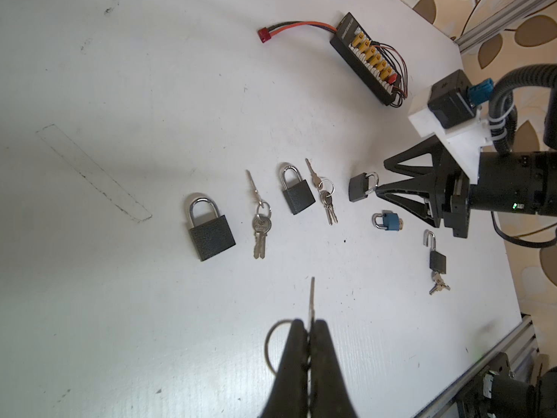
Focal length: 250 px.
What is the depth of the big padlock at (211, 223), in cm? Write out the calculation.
Physical size ~ 3.2 cm
Endpoints: (190, 233), (225, 218)
Size in the image = sqrt((225 - 190)**2 + (233 - 218)**2) = 38 px
Distance = focal length * physical size / size in the image = 250 * 3.2 / 38 = 21.1 cm
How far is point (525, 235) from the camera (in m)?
0.656
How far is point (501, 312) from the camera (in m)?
0.543
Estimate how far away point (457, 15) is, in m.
0.677
